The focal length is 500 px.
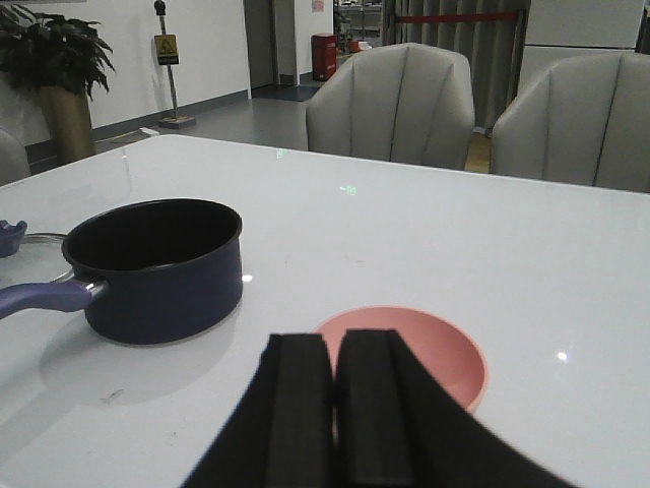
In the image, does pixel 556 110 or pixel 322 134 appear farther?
pixel 322 134

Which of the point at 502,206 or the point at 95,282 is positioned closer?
the point at 95,282

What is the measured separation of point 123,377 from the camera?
17.14 inches

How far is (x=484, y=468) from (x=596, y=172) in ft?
4.322

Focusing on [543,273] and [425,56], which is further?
[425,56]

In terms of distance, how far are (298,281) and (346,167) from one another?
433 millimetres

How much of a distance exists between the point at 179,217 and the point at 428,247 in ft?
1.030

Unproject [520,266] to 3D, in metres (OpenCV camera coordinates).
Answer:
(0.238, 0.041, 0.602)

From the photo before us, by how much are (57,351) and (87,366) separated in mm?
43

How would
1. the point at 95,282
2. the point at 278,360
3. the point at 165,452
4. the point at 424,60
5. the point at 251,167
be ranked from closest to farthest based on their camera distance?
the point at 278,360 < the point at 165,452 < the point at 95,282 < the point at 251,167 < the point at 424,60

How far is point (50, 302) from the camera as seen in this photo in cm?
39.3

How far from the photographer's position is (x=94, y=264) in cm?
51.8

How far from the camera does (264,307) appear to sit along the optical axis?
529 mm

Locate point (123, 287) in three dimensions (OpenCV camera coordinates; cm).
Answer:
(-17.3, 4.8, 43.8)

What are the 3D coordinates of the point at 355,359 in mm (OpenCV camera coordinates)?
(7, 25, 100)

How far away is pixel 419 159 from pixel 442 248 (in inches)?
31.30

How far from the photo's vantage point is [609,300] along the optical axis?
0.533m

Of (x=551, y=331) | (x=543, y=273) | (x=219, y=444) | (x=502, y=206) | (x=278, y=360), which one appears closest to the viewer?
(x=219, y=444)

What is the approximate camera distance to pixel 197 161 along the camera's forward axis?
1009 mm

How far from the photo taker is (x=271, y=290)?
1.839 feet

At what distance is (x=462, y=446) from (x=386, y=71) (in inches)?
57.04

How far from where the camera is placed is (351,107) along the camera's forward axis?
145.6 cm

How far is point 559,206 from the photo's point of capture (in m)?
0.764
